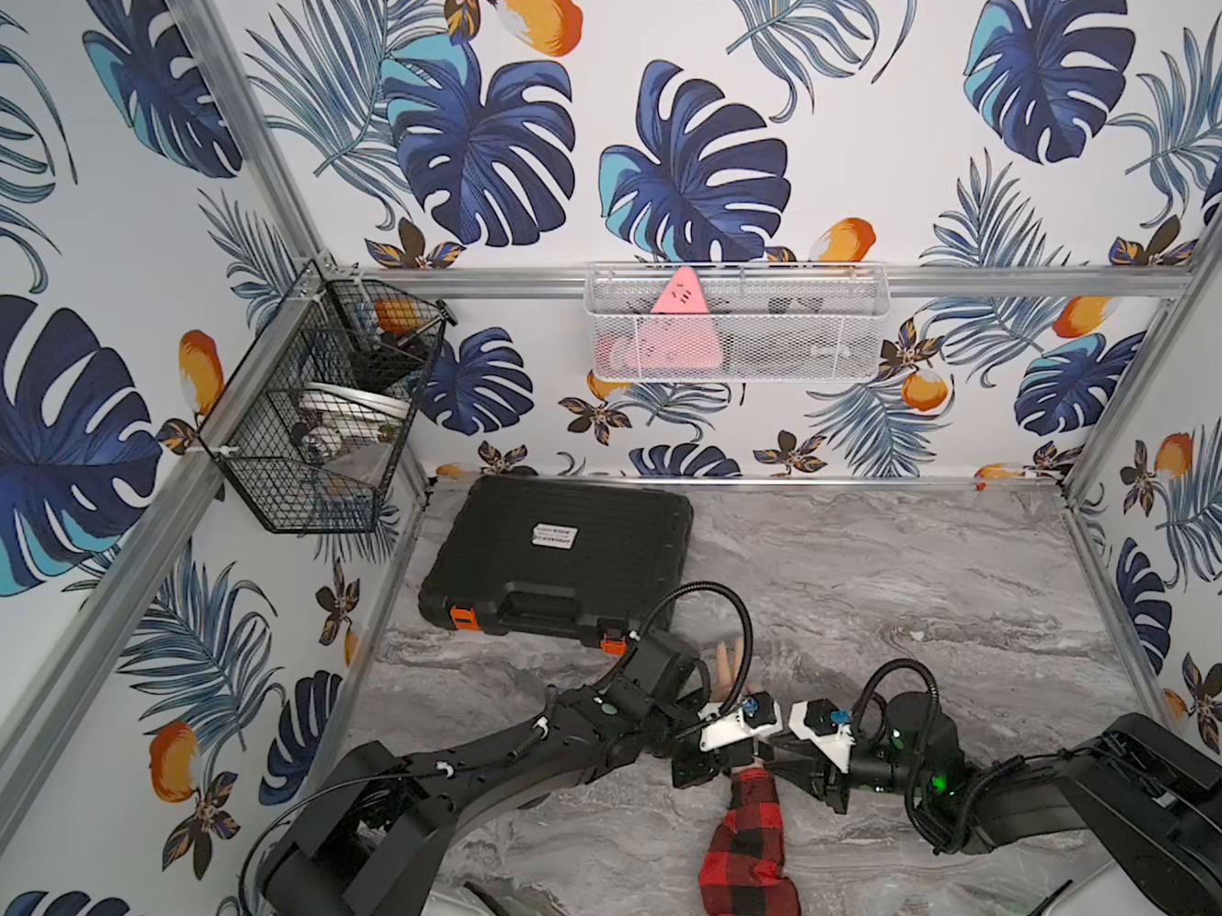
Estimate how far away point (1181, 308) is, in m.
0.964
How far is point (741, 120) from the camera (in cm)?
80.6
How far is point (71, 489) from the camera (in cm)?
59.0
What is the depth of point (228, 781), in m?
0.788
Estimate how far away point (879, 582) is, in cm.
111.1
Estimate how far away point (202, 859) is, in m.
0.736
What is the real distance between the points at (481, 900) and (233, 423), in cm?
56.8
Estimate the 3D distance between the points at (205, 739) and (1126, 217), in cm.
128.2
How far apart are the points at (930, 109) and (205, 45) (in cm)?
79.8
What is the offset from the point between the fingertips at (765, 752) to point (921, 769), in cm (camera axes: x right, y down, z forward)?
15.0, -2.1, -13.5
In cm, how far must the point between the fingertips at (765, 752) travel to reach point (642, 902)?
22.5
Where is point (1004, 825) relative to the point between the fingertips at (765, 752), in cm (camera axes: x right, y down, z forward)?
20.3, 0.8, -21.2
